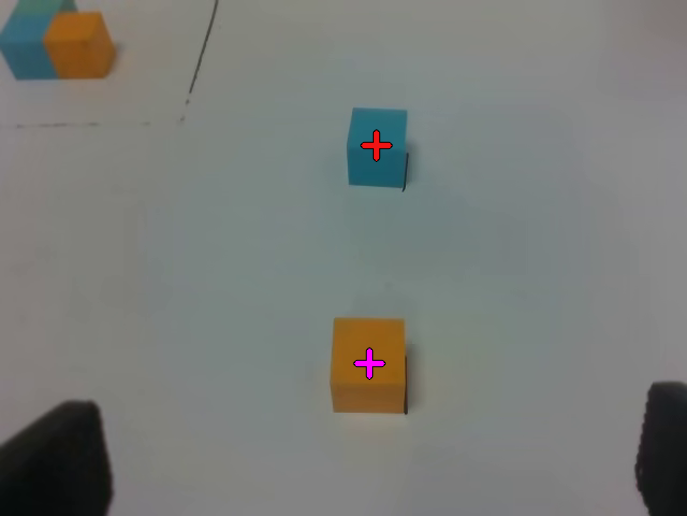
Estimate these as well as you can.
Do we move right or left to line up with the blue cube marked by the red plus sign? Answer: right
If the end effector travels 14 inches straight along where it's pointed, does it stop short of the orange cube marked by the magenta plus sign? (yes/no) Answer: no
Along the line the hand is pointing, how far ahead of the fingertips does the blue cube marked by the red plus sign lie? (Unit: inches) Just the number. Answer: 14.1
